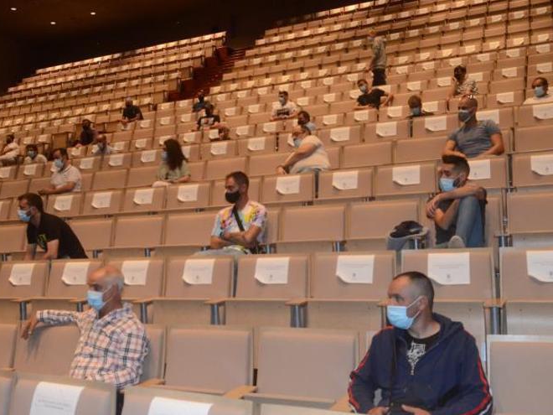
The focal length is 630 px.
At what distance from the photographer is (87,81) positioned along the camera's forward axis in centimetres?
1450

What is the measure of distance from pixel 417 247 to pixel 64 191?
13.3 ft

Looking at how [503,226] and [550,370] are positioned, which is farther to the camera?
[503,226]

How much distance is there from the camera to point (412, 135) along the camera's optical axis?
6017 mm

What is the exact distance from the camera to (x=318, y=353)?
2430 mm

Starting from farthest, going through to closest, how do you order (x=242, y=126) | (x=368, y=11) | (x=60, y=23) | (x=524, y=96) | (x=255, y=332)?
(x=60, y=23)
(x=368, y=11)
(x=242, y=126)
(x=524, y=96)
(x=255, y=332)

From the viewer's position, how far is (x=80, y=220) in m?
5.50

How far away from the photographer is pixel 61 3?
49.5ft

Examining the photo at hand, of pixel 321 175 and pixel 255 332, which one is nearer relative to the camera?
pixel 255 332

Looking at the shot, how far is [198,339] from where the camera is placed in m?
2.63

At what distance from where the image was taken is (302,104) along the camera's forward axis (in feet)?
27.4

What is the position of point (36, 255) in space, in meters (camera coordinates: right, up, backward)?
(-1.84, -0.37, -4.78)

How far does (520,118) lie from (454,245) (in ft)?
9.03

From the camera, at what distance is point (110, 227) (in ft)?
16.6

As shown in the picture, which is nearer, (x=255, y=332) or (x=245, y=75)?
(x=255, y=332)

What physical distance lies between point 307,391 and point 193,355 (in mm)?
509

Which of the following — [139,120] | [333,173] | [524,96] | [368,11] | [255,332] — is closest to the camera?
[255,332]

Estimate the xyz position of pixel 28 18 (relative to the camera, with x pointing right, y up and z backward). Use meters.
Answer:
(-6.39, 4.87, -16.10)

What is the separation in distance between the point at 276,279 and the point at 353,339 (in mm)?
1097

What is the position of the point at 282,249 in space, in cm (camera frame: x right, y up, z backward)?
(4, -27, -415)

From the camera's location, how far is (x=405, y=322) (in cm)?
212

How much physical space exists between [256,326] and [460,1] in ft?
32.4

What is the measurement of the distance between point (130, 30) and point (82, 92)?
4921 millimetres
